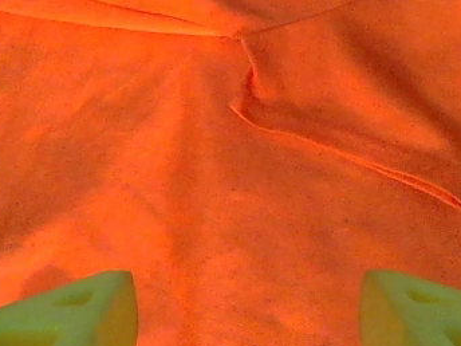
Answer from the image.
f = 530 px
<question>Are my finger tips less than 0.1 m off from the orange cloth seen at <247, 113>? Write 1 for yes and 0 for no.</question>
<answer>0</answer>
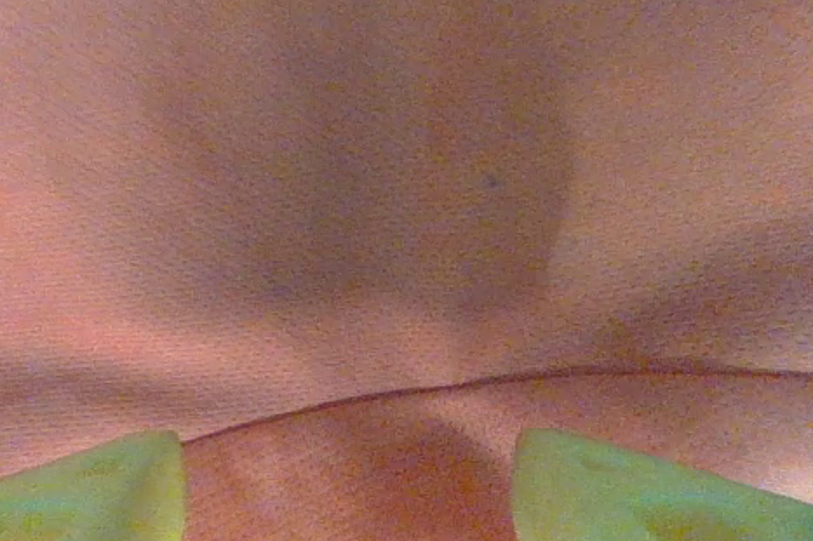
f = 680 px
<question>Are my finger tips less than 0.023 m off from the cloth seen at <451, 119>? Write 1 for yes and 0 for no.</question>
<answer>0</answer>
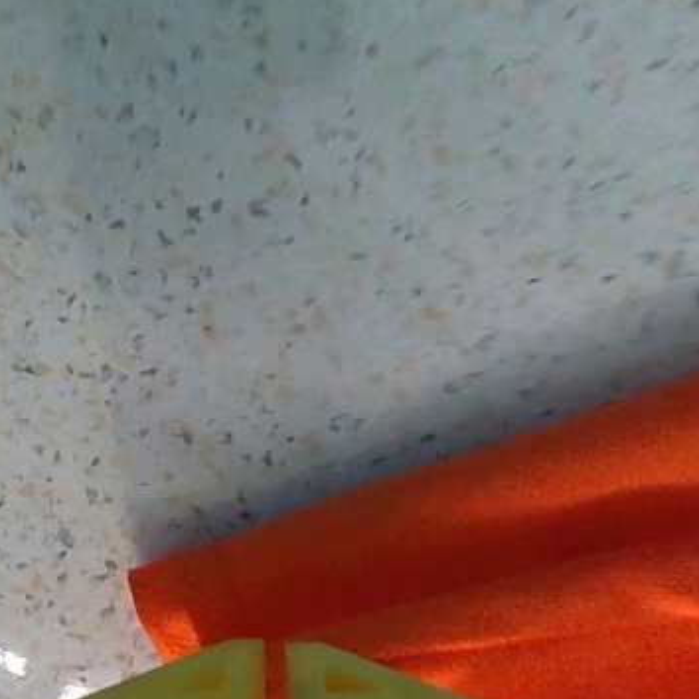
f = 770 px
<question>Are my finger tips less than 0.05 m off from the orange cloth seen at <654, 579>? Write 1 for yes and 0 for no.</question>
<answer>0</answer>
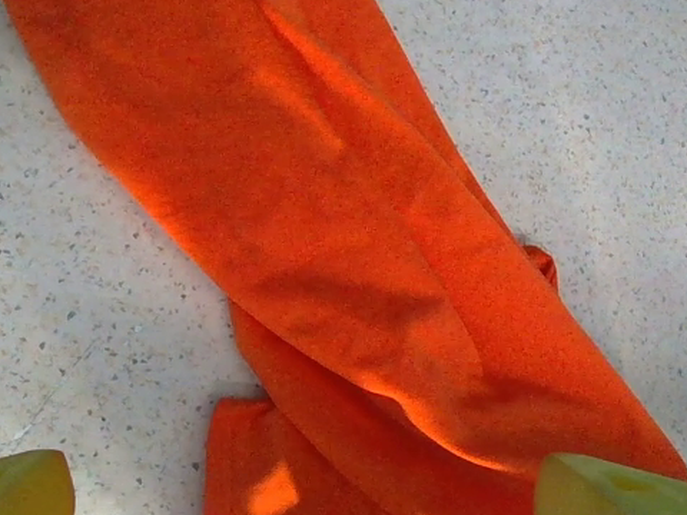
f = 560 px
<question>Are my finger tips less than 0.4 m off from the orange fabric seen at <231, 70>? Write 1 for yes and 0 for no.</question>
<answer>1</answer>
